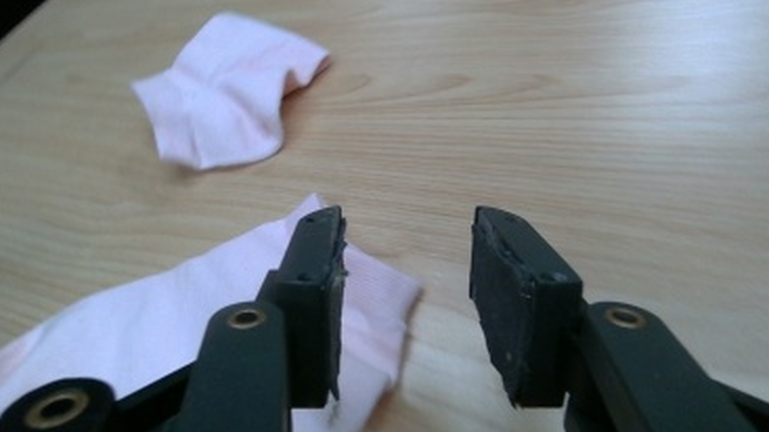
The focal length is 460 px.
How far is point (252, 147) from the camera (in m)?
0.221
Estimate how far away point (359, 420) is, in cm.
13.8
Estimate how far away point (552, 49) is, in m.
0.204
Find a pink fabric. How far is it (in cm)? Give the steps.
Position in the image: (210, 99)
Endpoints: (159, 155), (299, 38)
Span in pixels = sqrt((299 - 159)^2 + (155 - 38)^2) = 182 px
Real span ≈ 9.6 cm
Depth = focal length * real span / span in pixels = 460 * 9.6 / 182 = 24.3 cm
